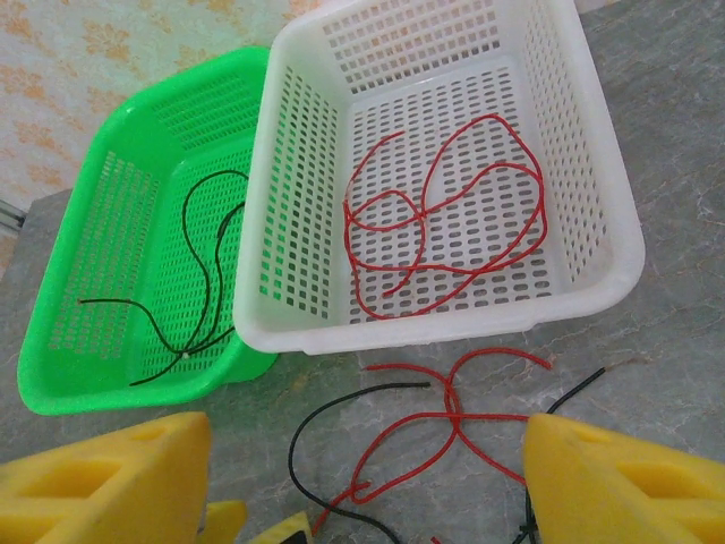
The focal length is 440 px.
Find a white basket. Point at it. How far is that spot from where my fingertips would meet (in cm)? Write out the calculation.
Where the fingertips would meet: at (368, 434), depth: about 9.3 cm
White basket: at (364, 70), depth: about 47.8 cm
Ahead = object depth - fingertip depth = 47.8 - 9.3 = 38.5 cm
Right of the fingertips: about -0.4 cm
Down from the fingertips: about -24.9 cm
Straight-line distance = sqrt(ahead^2 + right^2 + down^2) = sqrt(38.5^2 + (-0.4)^2 + (-24.9)^2) = 45.9 cm
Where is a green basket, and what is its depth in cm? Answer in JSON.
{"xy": [187, 129], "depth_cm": 55.7}
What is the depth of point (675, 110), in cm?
36.3
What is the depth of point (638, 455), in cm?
7.2
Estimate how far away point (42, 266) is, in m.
0.640
